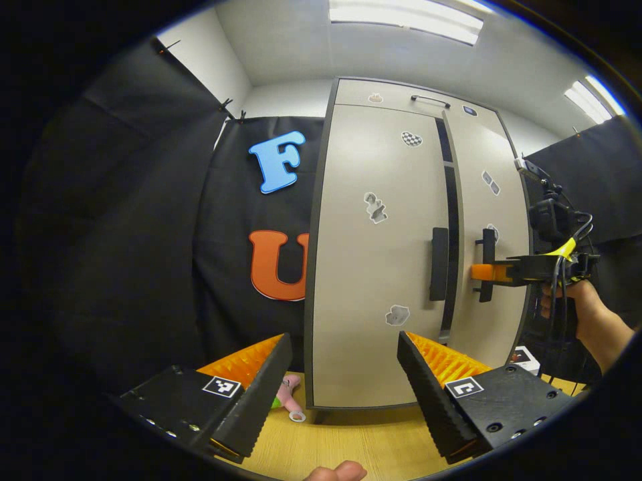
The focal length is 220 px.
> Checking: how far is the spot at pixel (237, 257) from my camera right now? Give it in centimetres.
76.4 cm
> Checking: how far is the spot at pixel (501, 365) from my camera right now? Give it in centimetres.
27.5 cm
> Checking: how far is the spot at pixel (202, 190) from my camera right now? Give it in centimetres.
78.9 cm
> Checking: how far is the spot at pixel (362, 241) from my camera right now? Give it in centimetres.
34.2 cm
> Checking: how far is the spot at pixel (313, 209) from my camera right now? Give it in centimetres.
35.1 cm
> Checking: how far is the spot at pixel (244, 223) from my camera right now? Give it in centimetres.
79.0 cm
